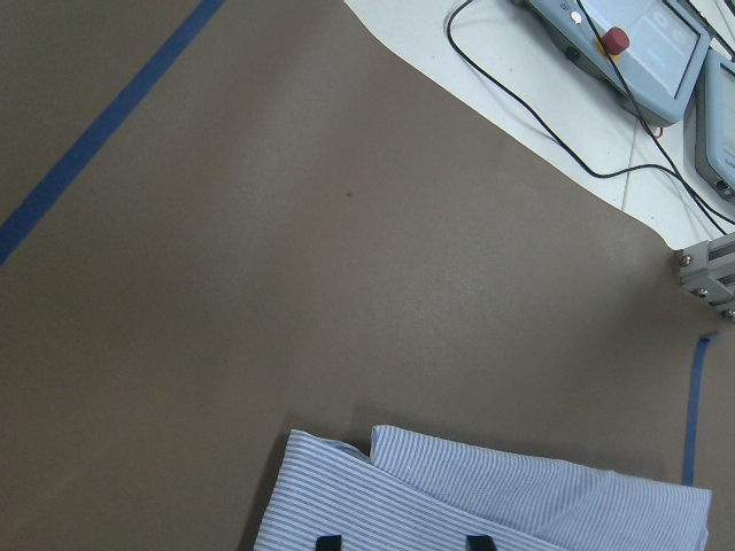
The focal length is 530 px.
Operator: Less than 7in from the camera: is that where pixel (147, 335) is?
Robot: nope
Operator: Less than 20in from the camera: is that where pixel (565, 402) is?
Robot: yep
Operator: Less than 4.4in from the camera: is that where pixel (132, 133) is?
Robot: nope
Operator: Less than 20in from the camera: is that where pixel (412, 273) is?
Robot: yep
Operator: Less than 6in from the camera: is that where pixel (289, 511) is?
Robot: nope
